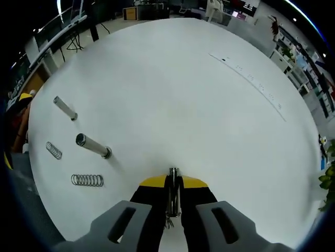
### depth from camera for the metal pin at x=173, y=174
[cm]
11.9 centimetres

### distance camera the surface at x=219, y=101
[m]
0.179 metres

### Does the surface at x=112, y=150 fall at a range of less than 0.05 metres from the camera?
no

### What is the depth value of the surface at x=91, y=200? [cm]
9.8 centimetres

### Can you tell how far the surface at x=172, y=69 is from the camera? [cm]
20.2 centimetres

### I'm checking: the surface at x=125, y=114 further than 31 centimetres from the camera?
no

